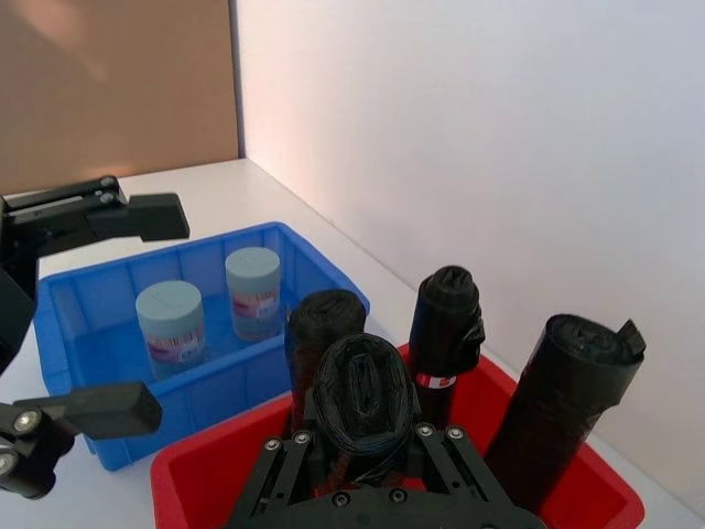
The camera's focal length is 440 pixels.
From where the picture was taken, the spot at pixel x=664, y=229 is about 288 millimetres away.
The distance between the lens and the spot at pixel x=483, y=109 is 377 millimetres.
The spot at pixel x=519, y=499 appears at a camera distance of 281 millimetres.
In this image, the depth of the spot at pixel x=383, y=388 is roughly 148 millimetres.
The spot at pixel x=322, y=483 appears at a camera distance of 142 millimetres.
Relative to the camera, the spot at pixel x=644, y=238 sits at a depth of 300 millimetres.
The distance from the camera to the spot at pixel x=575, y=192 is 331 millimetres.
